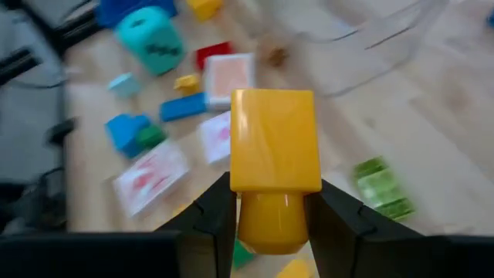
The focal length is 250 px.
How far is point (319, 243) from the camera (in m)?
0.084
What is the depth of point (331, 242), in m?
0.076
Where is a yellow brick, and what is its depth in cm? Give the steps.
Location: (275, 147)
Endpoints: (275, 89), (275, 254)
Span in pixels = 254 − 89 = 165 px
True span ≈ 6.1 cm
Distance = focal length × true span ÷ span in pixels = 250 × 6.1 ÷ 165 = 9.2 cm
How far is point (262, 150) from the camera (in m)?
0.091
